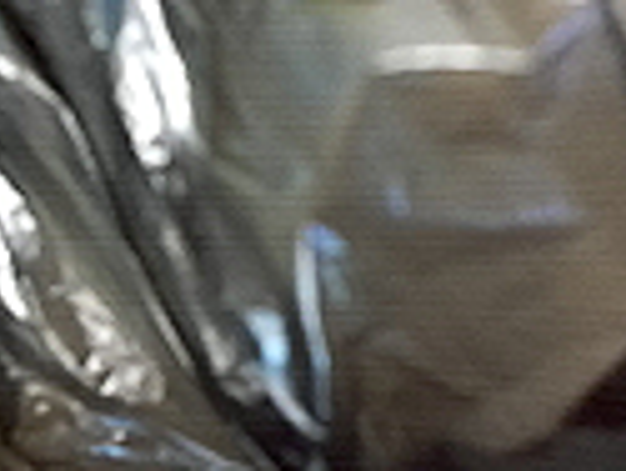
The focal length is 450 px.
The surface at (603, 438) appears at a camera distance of 13 centimeters.
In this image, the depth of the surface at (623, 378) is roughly 15 centimeters.
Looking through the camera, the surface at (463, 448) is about 15 centimeters away.
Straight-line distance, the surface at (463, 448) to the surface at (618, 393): 5 centimeters.
